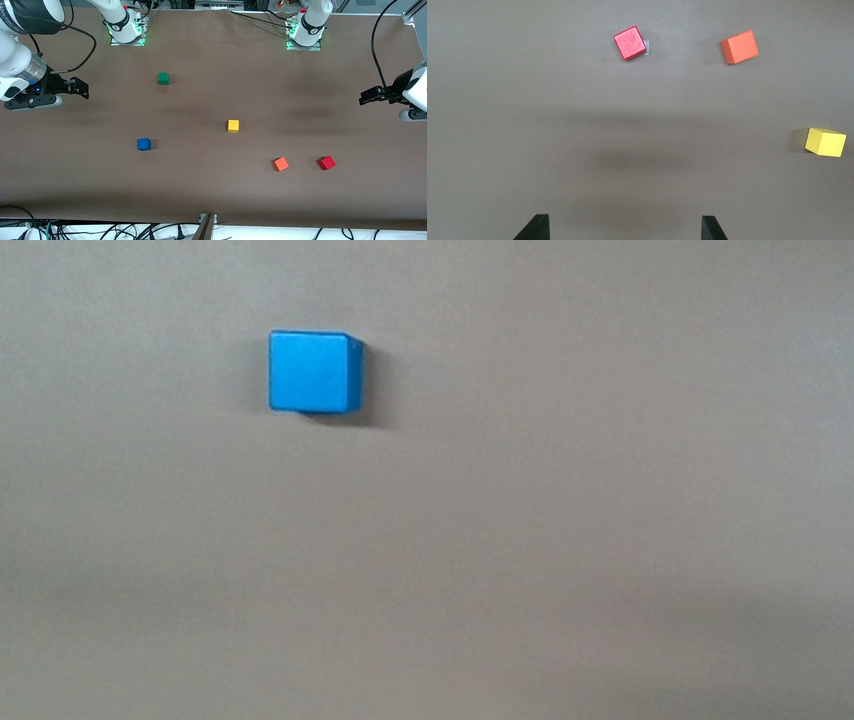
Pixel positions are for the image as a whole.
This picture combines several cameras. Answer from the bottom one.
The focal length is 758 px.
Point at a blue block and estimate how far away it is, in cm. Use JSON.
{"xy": [313, 371], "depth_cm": 47.2}
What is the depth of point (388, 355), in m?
0.52
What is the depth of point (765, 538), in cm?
53.4
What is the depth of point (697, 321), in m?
0.51
